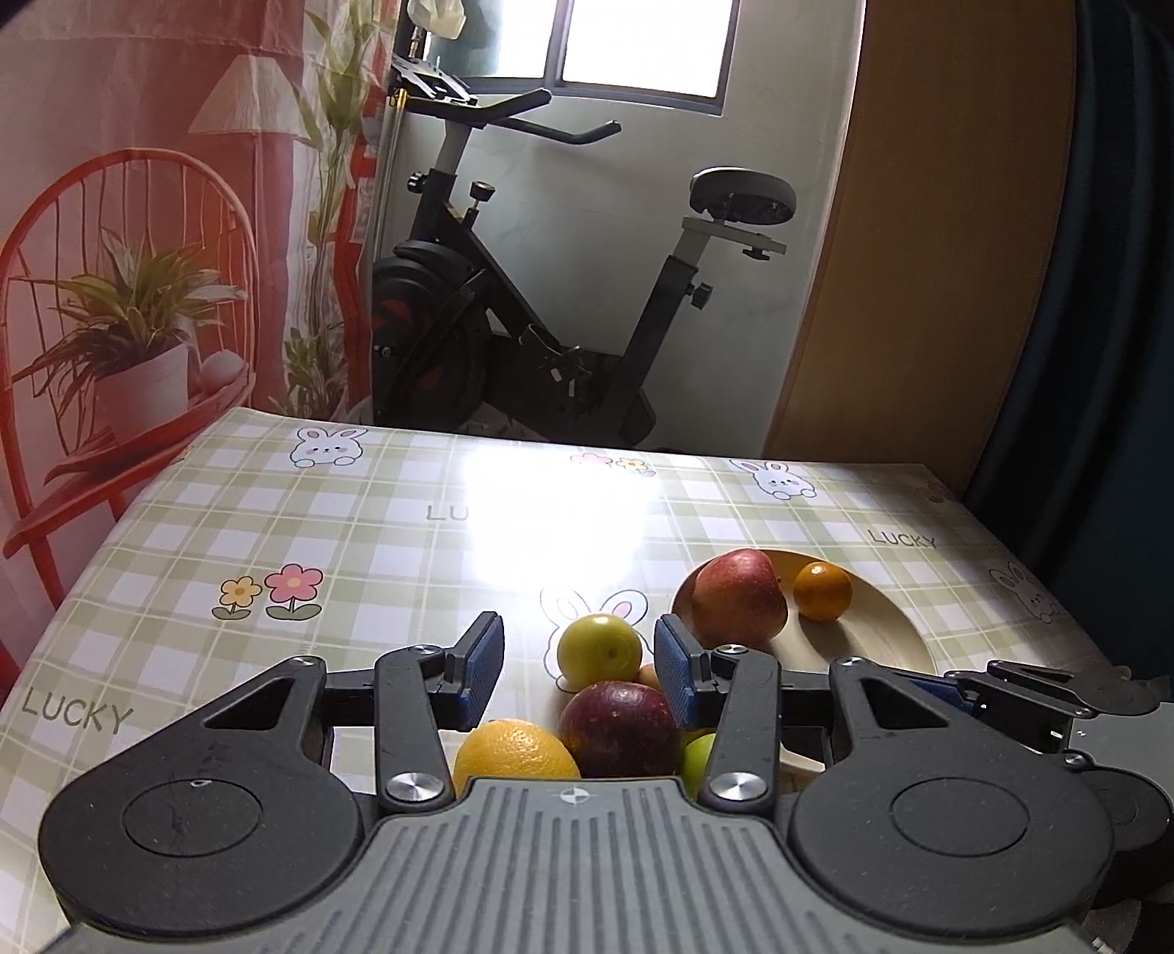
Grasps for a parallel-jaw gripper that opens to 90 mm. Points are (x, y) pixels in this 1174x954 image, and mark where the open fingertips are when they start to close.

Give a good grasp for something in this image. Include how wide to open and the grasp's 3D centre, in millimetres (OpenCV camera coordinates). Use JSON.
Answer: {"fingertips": [[784, 589], [847, 624]], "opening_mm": 57, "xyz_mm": [176, 81, 373]}

